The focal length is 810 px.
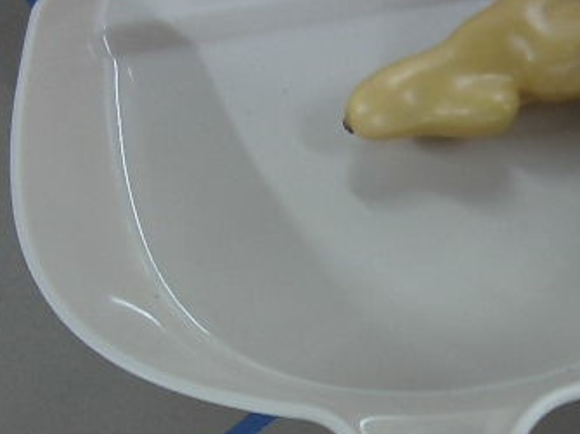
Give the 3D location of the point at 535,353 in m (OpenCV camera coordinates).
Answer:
(0.063, 0.035, 0.198)

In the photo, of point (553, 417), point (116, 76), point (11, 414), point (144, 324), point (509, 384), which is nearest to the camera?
point (509, 384)

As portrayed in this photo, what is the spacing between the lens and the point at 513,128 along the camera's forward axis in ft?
0.75

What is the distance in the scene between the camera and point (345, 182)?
235 mm

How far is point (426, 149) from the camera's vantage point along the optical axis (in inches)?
9.12

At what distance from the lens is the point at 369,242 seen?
226 mm

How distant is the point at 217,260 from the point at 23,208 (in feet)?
0.17

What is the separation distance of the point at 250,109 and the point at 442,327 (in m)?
0.09

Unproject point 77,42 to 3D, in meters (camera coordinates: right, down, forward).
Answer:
(-0.064, -0.052, 0.260)

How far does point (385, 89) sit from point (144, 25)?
8.4cm

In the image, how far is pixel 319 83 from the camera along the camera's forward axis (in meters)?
0.25

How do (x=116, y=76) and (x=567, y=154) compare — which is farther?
(x=116, y=76)

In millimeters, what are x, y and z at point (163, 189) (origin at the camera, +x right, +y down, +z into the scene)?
(-37, -8, 245)

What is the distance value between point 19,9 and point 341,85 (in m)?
0.26

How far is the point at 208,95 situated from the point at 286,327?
78 mm

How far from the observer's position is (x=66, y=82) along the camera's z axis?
0.25 metres

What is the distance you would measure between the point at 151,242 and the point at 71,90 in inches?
2.07

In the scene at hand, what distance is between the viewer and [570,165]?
0.719 ft

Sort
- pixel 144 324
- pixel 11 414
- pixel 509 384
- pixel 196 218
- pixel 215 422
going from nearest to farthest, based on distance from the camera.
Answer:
pixel 509 384 < pixel 144 324 < pixel 196 218 < pixel 215 422 < pixel 11 414

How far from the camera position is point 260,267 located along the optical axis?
0.753ft

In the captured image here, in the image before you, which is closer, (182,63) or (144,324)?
(144,324)

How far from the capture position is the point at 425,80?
0.734 ft

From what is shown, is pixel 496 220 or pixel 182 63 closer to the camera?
pixel 496 220
